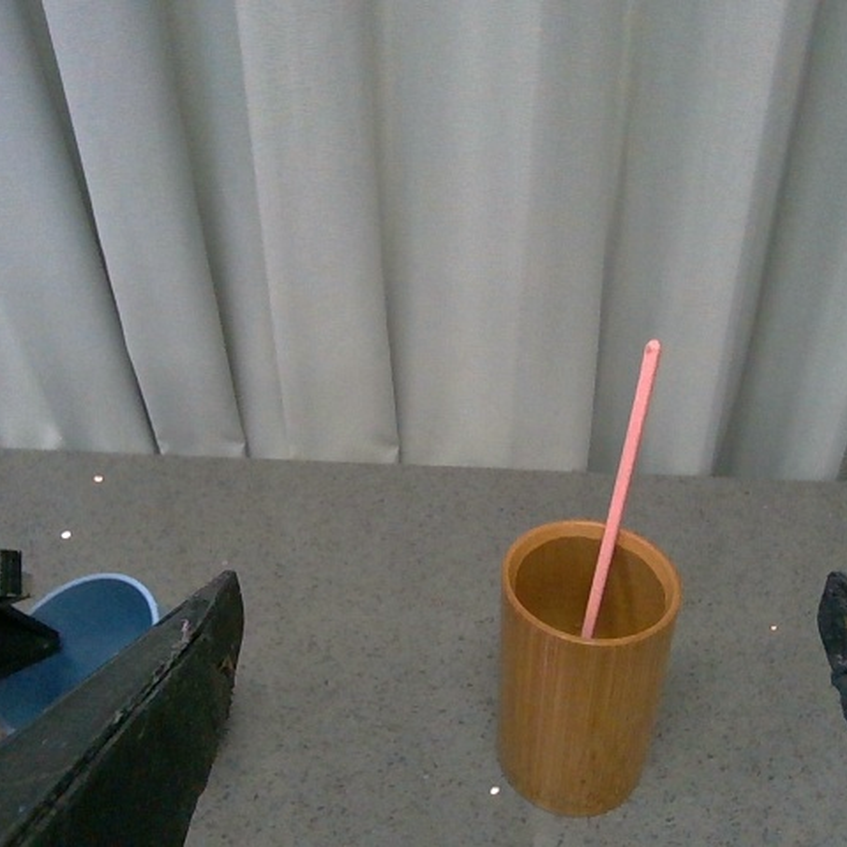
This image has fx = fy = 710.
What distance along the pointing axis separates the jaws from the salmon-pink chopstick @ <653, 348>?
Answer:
The salmon-pink chopstick @ <653, 348> is 23.7 cm ahead.
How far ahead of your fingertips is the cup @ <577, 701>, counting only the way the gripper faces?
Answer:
I'd say 13.5 cm.
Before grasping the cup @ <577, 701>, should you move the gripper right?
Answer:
Yes.
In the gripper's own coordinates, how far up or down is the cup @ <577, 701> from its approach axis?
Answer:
The up/down offset of the cup @ <577, 701> from the tool axis, in the gripper's own frame, is 19.1 cm down.
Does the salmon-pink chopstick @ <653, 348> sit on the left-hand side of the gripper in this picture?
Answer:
No.
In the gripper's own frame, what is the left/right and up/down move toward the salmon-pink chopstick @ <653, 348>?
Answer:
Shift 8.5 cm to the right and 6.5 cm down.
